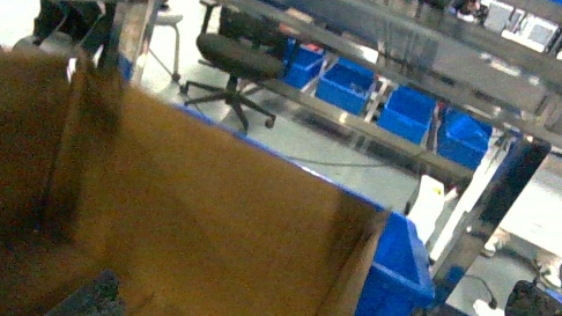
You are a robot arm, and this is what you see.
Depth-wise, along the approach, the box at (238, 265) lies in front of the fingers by 255 millimetres.
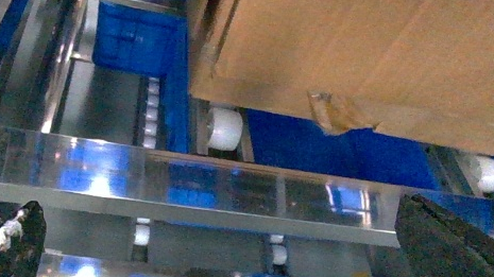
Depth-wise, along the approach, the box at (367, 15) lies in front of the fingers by 163 millimetres.
